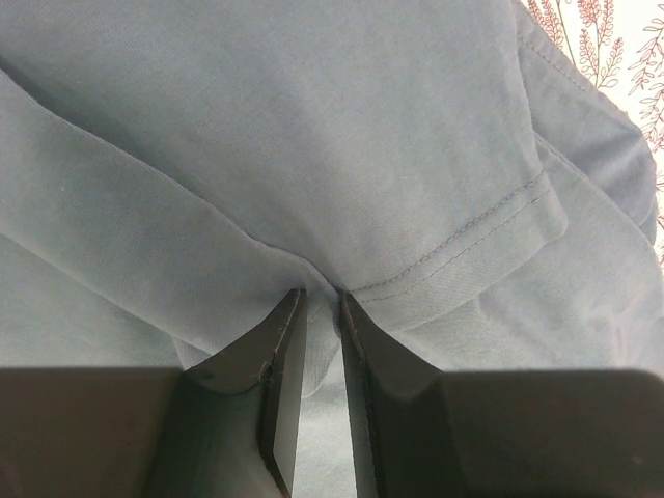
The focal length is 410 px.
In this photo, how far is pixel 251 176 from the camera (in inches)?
4.93

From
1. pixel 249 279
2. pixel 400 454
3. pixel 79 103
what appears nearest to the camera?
pixel 400 454

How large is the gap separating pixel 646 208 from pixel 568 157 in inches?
1.67

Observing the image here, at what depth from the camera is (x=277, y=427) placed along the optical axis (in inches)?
2.67

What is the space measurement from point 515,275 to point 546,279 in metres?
0.014

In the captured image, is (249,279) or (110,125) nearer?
(110,125)

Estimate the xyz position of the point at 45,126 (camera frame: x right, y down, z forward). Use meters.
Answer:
(-0.076, -0.035, 0.110)

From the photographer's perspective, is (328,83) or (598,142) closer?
(328,83)

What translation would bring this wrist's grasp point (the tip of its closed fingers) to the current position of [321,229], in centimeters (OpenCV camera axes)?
(0.0, -2.6, -1.4)

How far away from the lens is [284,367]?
8.2 cm

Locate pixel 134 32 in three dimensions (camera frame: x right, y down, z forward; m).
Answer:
(-0.050, -0.058, 0.106)

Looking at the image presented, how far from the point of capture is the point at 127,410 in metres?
0.031

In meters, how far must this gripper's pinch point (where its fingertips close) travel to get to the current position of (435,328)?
0.046

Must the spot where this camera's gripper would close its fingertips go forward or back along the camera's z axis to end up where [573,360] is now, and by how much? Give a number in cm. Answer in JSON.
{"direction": "forward", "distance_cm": 2.8}

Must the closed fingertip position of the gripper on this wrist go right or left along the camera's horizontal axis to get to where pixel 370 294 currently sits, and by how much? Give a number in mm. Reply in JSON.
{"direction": "right", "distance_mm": 18}

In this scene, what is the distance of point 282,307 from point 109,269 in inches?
2.18

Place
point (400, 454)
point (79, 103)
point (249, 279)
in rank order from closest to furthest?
1. point (400, 454)
2. point (79, 103)
3. point (249, 279)

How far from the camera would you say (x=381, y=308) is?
14.8 cm

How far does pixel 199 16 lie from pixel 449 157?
0.086 metres

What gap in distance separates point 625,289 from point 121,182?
198 millimetres

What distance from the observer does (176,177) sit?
12.4cm

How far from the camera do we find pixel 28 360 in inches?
5.51

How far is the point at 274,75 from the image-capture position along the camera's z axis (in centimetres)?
11.6

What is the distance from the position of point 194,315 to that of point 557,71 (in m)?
0.155

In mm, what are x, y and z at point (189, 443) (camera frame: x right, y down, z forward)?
(-12, 17, 35)

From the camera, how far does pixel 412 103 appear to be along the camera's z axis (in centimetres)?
12.8
